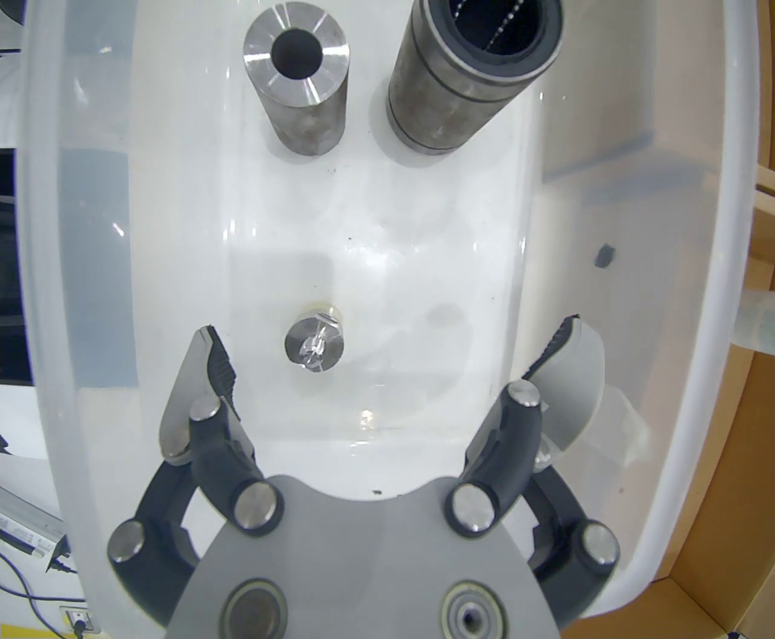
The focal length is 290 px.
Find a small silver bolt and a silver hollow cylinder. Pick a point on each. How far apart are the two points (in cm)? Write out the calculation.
Small silver bolt: at (313, 346), depth ≈ 11.7 cm
Silver hollow cylinder: at (298, 78), depth ≈ 10.9 cm
Gap in the image plane ≈ 10.5 cm
Depth gap = 11.7 − 10.9 = 0.8 cm
Total distance = √(gap in the image plane² + depth gap²) = √(10.5² + 0.8²) = 10.5 cm
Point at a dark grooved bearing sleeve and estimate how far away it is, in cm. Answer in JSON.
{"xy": [471, 73], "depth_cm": 8.8}
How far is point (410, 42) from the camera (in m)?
0.098
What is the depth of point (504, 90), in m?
0.093
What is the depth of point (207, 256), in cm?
15.5
